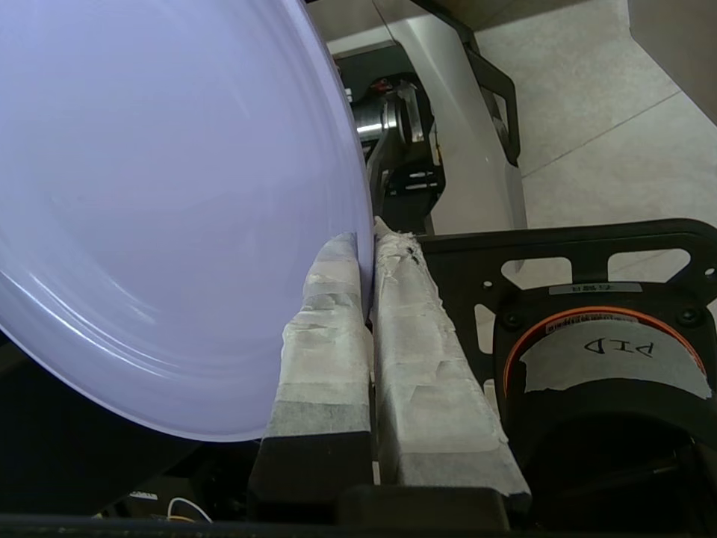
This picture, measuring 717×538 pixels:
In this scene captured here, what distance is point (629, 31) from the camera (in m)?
0.947

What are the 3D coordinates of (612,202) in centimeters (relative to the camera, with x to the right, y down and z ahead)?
(58.2, -15.2, 115.3)

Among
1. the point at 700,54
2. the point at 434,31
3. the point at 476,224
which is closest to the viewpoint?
the point at 700,54

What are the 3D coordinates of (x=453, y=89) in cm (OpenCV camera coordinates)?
(16.3, -31.1, 85.2)

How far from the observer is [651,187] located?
1.113 metres

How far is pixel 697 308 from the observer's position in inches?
11.13

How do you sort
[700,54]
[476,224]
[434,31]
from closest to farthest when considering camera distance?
[700,54]
[434,31]
[476,224]

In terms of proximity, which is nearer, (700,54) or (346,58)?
(700,54)

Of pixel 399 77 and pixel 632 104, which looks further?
pixel 632 104

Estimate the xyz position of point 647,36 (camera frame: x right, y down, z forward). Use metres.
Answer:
(0.436, -0.352, 0.761)

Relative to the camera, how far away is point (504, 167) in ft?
3.014

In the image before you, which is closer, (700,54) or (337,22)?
(700,54)

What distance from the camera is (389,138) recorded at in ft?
3.050

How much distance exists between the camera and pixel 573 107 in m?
1.051

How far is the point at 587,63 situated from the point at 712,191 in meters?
0.400

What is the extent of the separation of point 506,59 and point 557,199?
0.350m

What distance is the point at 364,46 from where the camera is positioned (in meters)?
0.841

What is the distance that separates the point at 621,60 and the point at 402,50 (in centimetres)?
46.9

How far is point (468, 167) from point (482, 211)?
94 millimetres

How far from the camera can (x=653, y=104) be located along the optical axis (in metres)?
1.017

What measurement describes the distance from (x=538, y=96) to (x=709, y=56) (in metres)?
0.562

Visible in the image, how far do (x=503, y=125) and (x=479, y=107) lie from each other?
0.061 metres

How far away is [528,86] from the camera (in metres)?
1.044
